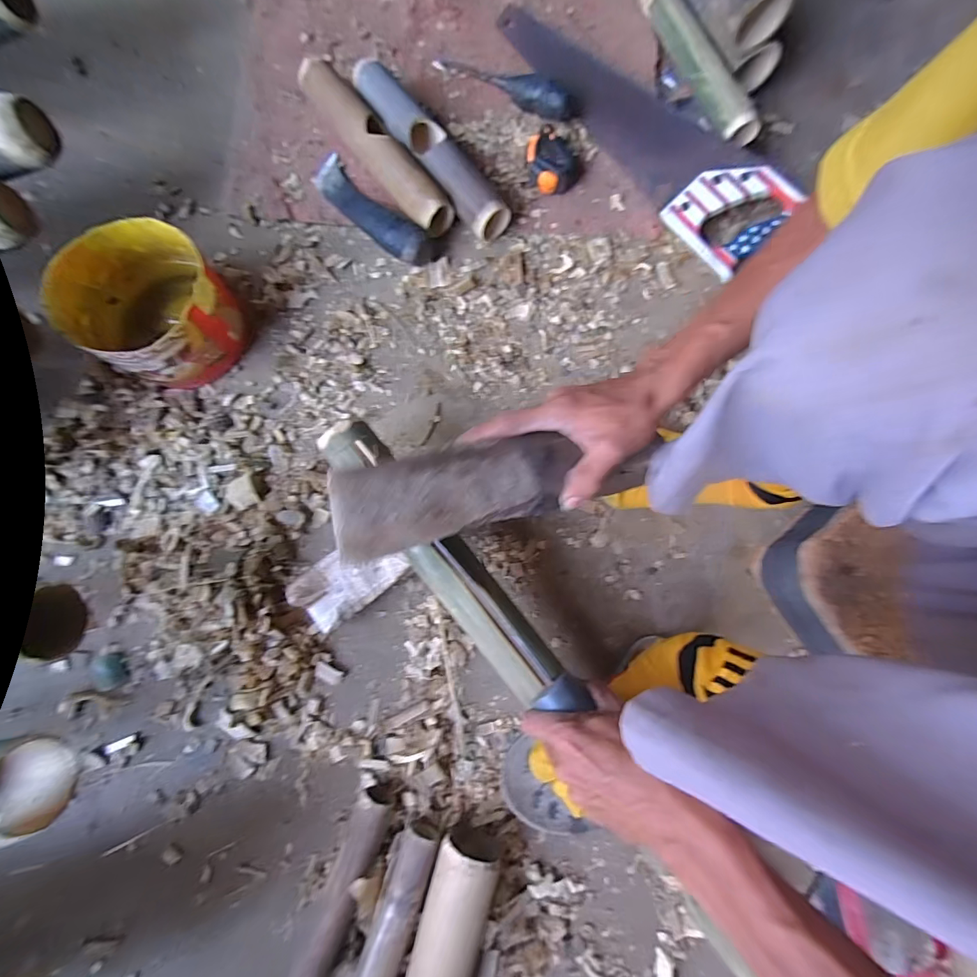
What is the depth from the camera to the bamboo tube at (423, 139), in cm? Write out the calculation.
Edges: (360, 60), (503, 234)
Real span across the view ≈ 28.7 cm
Apparent span = √((503 - 360)² + (234 - 60)²) = 225 px
Focal length ≈ 440 px
Distance = focal length × real span / apparent span = 440 × 28.7 / 225 = 56.1 cm
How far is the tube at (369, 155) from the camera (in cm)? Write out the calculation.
Edges: (301, 61), (449, 230)
Real span across the view ≈ 28.7 cm
Apparent span = √((449 - 301)² + (230 - 61)²) = 225 px
Distance = focal length × real span / apparent span = 440 × 28.7 / 225 = 56.1 cm
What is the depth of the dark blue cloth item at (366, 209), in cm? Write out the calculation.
Edges: (320, 167), (429, 262)
Real span across the view ≈ 18.4 cm
Apparent span = √((429 - 320)² + (262 - 167)²) = 145 px
Distance = focal length × real span / apparent span = 440 × 18.4 / 145 = 55.8 cm
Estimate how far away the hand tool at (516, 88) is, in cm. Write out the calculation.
Edges: (441, 59), (577, 117)
Real span across the view ≈ 19.8 cm
Apparent span = √((577 - 441)² + (117 - 59)²) = 148 px
Distance = focal length × real span / apparent span = 440 × 19.8 / 148 = 58.9 cm
